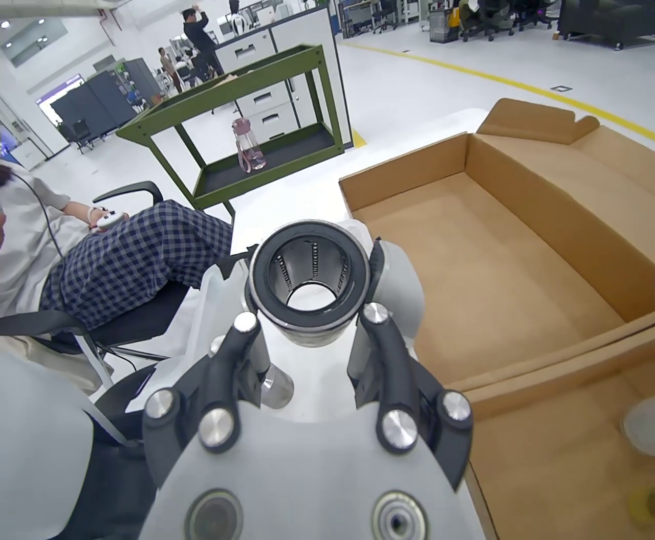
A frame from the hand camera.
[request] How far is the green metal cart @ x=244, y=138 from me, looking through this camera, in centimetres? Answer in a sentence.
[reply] The green metal cart @ x=244, y=138 lies at roughly 108.1 centimetres from the camera.
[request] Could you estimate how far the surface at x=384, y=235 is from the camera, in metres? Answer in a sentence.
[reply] The estimated depth of the surface at x=384, y=235 from the camera is 0.367 metres.
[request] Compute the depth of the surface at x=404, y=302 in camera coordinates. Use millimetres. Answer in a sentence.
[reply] The surface at x=404, y=302 has a depth from the camera of 99 millimetres.
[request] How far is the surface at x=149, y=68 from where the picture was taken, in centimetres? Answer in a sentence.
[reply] The estimated depth of the surface at x=149, y=68 from the camera is 472.5 centimetres.
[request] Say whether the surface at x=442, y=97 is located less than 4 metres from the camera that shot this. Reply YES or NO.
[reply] YES.
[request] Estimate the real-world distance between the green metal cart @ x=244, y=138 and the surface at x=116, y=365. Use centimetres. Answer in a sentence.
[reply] The 3D distance between the green metal cart @ x=244, y=138 and the surface at x=116, y=365 comes to 101.0 centimetres.
